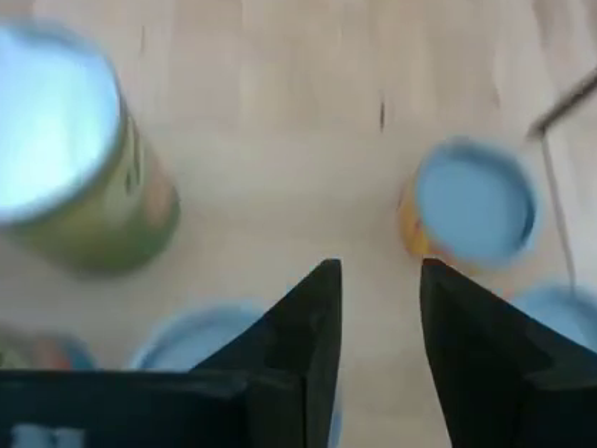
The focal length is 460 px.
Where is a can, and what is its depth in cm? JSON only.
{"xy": [20, 156], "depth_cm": 13.6}
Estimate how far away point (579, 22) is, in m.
0.377
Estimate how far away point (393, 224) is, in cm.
24.7
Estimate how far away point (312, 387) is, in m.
0.062
